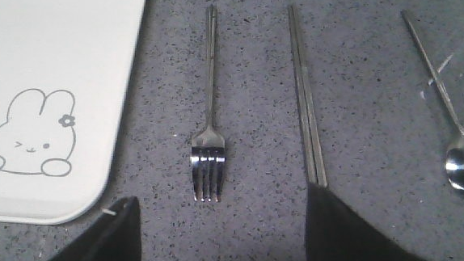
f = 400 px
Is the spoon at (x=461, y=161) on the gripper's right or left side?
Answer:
right
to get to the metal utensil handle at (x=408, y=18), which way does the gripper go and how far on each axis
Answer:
right by 17.2 cm / up by 2.5 cm / forward by 28.5 cm
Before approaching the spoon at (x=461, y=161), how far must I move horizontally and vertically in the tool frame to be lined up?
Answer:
right by 17.4 cm / down by 6.3 cm
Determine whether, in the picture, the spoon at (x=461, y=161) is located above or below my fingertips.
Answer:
above
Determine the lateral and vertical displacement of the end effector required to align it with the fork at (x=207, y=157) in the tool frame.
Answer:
left by 1.2 cm / down by 5.7 cm
